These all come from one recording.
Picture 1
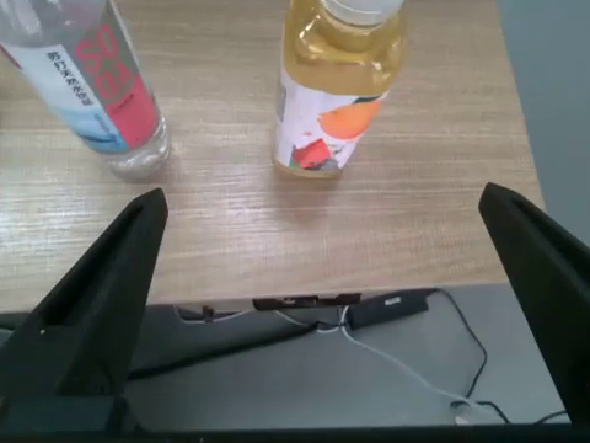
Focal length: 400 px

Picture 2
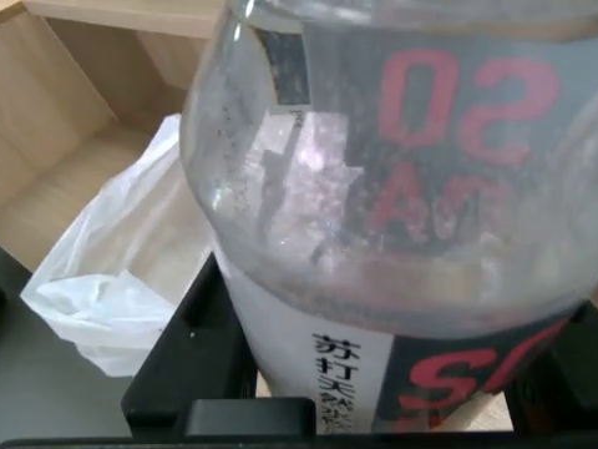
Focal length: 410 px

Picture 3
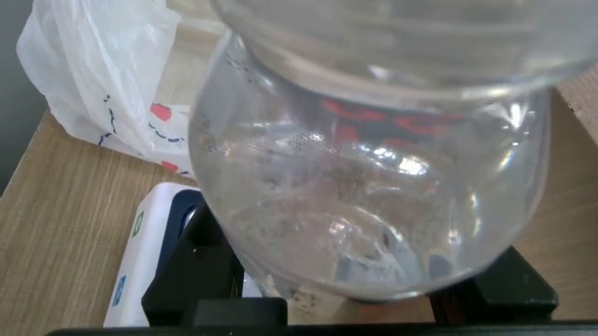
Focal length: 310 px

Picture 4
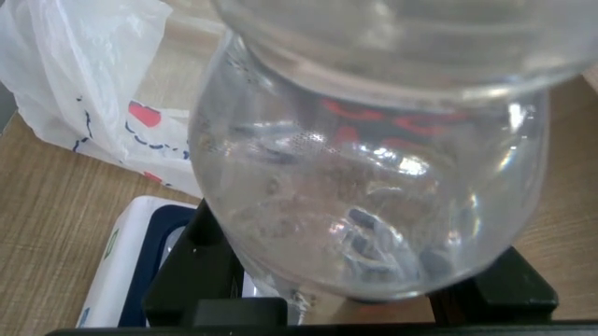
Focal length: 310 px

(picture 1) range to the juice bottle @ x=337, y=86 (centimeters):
20
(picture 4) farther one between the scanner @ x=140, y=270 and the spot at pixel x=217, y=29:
spot at pixel x=217, y=29
